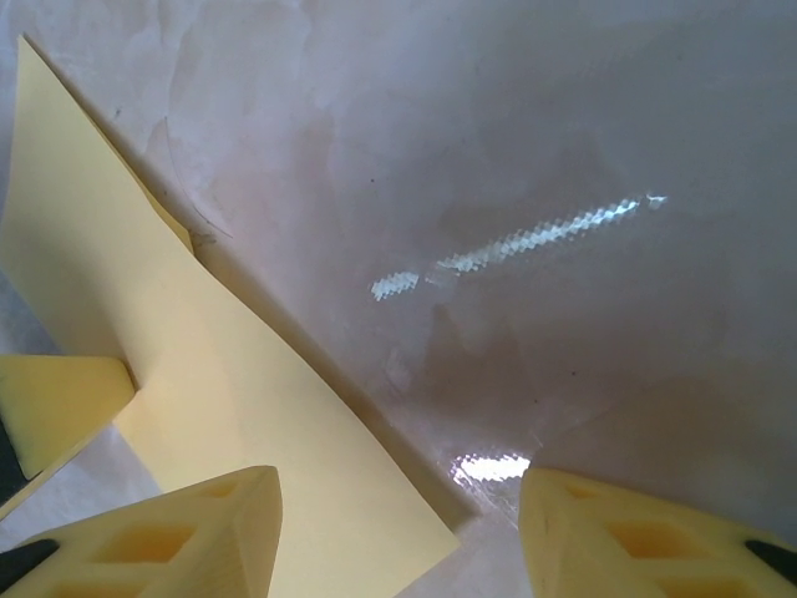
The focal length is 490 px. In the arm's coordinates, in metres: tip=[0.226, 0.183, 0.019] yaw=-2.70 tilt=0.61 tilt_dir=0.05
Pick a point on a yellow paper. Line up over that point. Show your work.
Yellow paper: at (228, 399)
Where the gripper would land: (431, 461)
Error right in the picture ~ -0.063 m
Error up in the picture ~ 0.000 m
Picture right, in the arm's axes = (cos(yaw), sin(yaw)) = (cos(-2.70), sin(-2.70)) = (-0.904, -0.427)
Picture up, in the arm's axes = (-sin(yaw), cos(yaw)) = (0.427, -0.904)
Move = error right * picture right + error up * picture up = -0.063 * (-0.904, -0.427) + 0.000 * (0.427, -0.904) = (0.057, 0.027) m
New position = tip + move = (0.226, 0.183) + (0.057, 0.027) = (0.283, 0.210) m
Length of the move = sqrt(0.057**2 + 0.027**2) = 0.063 m
Lined up before the move (within 0.02 m)? 0.063 >= 0.02, so no
